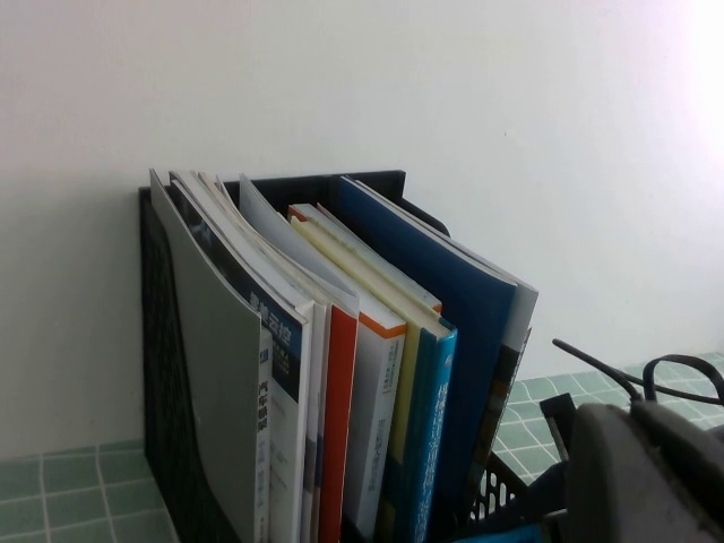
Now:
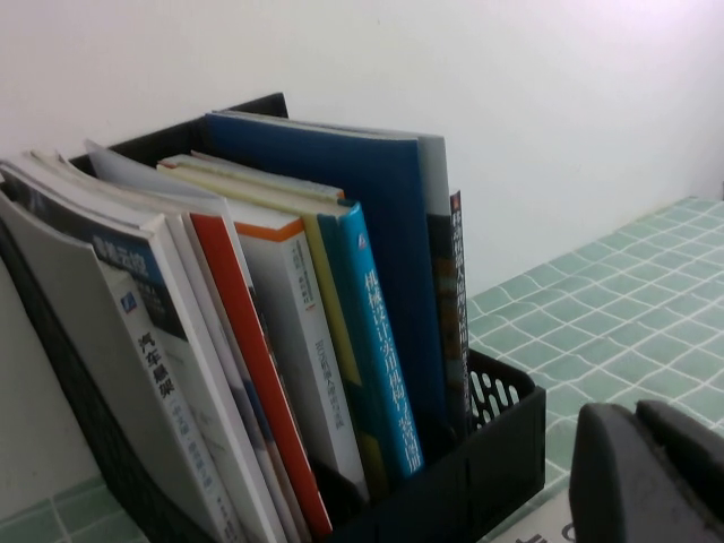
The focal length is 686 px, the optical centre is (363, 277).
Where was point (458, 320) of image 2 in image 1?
[494, 432]
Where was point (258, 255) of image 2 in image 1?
[362, 340]
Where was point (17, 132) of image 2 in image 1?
[187, 148]
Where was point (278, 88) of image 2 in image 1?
[402, 167]
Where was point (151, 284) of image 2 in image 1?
[287, 351]
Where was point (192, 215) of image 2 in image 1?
[334, 307]
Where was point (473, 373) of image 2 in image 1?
[484, 471]
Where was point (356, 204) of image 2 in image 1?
[454, 329]
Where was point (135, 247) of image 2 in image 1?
[287, 322]
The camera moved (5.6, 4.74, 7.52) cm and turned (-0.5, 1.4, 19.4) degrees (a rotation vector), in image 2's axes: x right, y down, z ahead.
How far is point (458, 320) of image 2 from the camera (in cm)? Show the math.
Match in image 1: (494, 432)
Lens distortion: small
With the camera's turn undone = (494, 432) rotated by (0.5, -1.4, -19.4) degrees = (519, 376)
Shift in x = 519 - 458 = 61 px
Pixels from centre = 519 - 363 = 156 px
Depth = (focal length * move right - pixels from centre * move ahead) / shift = (686 * 5.6 - 156 * 7.52) / 61 = (3841.6 - 1173.12) / 61 = 2668.48 / 61 = 43.7 cm
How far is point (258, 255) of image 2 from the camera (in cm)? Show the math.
Match in image 1: (362, 340)
Lens distortion: small
With the camera's turn undone = (362, 340) rotated by (0.5, -1.4, -19.4) degrees = (366, 334)
Shift in x = 366 - 258 = 108 px
Pixels from centre = 366 - 363 = 3 px
Depth = (focal length * move right - pixels from centre * move ahead) / shift = (686 * 5.6 - 3 * 7.52) / 108 = (3841.6 - 22.56) / 108 = 3819.04 / 108 = 35.4 cm
